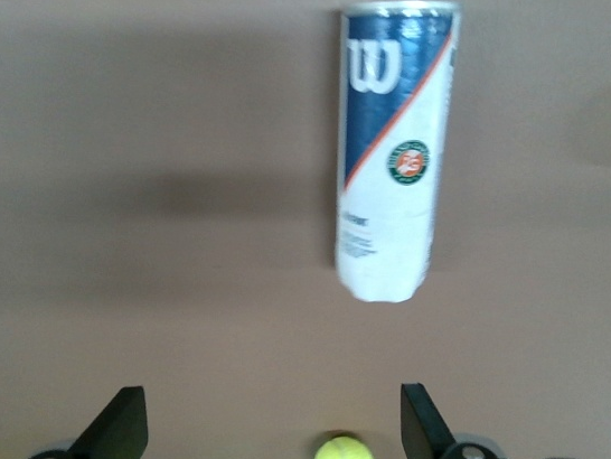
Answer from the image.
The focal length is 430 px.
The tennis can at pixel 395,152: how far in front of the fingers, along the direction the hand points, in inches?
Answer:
around 5.0 inches
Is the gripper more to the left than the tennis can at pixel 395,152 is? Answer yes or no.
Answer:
yes
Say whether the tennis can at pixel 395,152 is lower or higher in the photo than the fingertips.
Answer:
higher
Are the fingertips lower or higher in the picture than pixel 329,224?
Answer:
lower
